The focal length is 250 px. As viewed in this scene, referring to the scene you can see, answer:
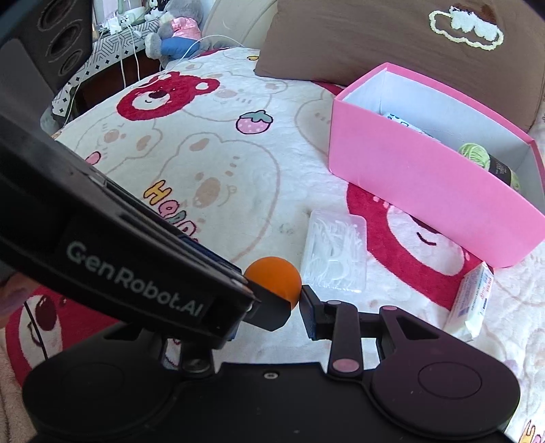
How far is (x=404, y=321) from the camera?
8.1cm

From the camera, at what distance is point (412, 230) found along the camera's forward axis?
0.864 ft

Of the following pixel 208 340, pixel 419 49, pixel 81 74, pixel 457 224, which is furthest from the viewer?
pixel 81 74

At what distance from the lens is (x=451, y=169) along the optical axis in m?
0.19

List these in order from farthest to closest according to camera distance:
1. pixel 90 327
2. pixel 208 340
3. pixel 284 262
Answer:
pixel 90 327
pixel 284 262
pixel 208 340

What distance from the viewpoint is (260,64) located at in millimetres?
499

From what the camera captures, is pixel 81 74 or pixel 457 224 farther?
pixel 81 74

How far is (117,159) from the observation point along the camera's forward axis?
356 mm

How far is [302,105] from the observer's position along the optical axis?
1.385ft

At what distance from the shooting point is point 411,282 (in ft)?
0.74

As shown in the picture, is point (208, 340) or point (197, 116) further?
point (197, 116)

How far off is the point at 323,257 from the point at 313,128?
0.830ft

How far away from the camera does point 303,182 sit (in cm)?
31.0

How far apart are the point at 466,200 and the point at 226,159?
30.8 cm

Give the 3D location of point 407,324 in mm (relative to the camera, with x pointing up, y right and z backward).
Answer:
(-32, 50, -78)

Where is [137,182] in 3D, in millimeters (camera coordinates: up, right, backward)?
(76, -190, -323)

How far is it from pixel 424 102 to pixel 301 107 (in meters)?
0.22

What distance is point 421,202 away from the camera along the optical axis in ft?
0.82

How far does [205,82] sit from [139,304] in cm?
59.2

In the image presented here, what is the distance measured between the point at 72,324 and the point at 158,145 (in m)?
0.30

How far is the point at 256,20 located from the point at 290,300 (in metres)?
0.92

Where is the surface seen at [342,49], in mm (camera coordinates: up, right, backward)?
(368, 143, -389)

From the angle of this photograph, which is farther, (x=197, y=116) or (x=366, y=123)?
(x=197, y=116)
